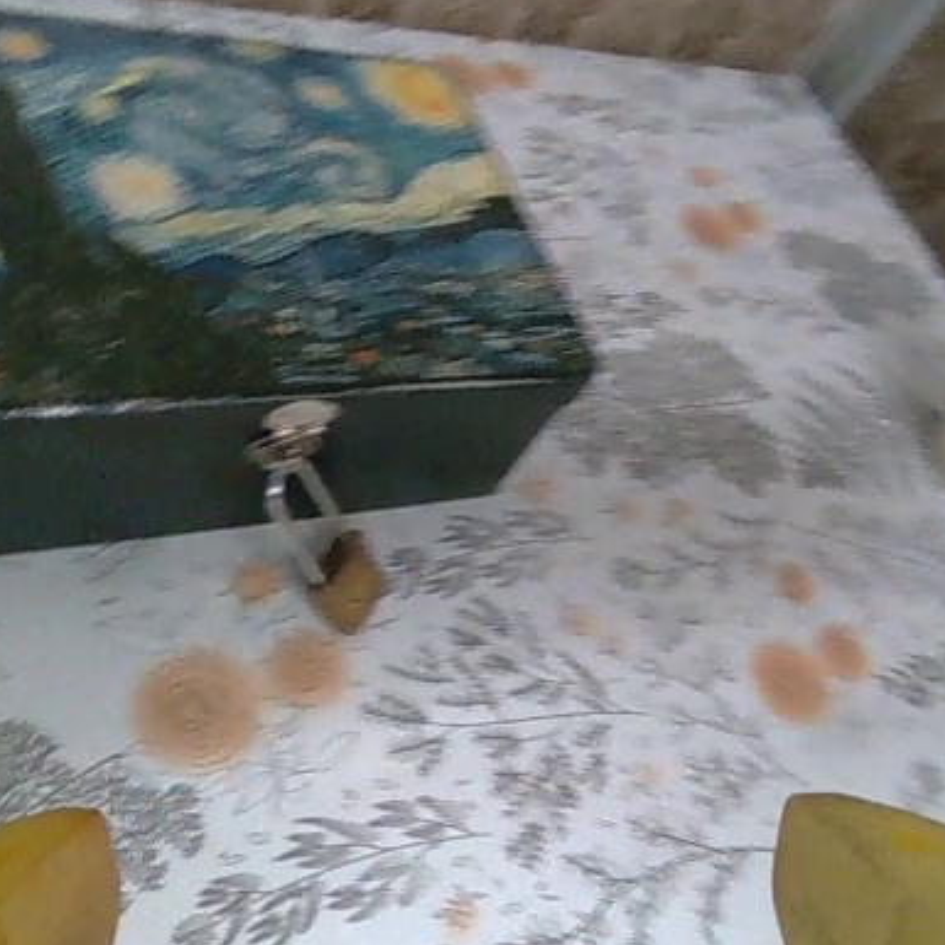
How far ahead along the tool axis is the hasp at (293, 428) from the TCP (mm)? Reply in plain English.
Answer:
In the pointing direction, the distance still to close between the jaws and the hasp at (293, 428) is 215 mm.
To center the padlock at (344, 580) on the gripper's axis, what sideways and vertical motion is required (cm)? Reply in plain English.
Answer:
In gripper coordinates, pointing the fingers straight at the padlock at (344, 580) calls for a shift of 3.2 cm left and 10.3 cm down.
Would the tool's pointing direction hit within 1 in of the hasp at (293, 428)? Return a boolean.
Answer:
false
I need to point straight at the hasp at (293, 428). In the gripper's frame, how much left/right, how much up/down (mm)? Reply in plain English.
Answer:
Aligning the claw with the hasp at (293, 428) in the tool frame takes 46 mm left and 41 mm down.
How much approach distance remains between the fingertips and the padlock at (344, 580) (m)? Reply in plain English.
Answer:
For the fingertips to be even with the padlock at (344, 580), the arm must advance 0.225 m.
